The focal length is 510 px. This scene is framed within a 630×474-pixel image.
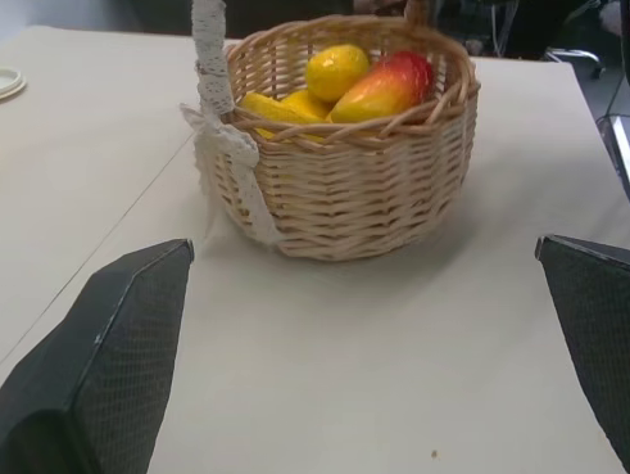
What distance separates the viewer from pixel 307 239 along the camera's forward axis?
0.33 m

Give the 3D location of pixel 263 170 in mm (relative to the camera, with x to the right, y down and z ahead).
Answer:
(-30, -40, 299)

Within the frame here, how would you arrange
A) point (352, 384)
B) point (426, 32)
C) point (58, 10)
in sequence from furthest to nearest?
point (58, 10), point (426, 32), point (352, 384)

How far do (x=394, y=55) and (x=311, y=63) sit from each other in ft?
0.22

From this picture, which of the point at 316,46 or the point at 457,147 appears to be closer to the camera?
the point at 457,147

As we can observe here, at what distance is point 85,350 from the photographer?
0.06 meters

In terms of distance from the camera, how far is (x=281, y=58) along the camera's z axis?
1.430ft

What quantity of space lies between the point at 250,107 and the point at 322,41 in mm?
125

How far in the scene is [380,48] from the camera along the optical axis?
41.9cm

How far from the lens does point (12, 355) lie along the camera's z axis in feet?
0.98

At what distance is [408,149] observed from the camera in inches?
11.47

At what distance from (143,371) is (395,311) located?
255 millimetres

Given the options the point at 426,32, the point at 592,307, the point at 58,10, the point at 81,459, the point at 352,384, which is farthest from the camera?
the point at 58,10

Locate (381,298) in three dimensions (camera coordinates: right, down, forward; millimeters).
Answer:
(42, 39, 323)

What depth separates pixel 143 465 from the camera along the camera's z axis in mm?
73

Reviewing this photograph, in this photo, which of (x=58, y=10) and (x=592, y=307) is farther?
(x=58, y=10)

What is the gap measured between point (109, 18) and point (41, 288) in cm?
70.8

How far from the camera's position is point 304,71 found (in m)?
0.45

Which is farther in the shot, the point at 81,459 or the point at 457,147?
the point at 457,147

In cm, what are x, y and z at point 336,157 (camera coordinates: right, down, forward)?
(1.2, -4.5, 28.4)

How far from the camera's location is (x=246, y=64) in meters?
0.42

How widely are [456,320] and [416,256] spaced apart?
0.192 feet

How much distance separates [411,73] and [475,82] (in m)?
0.05
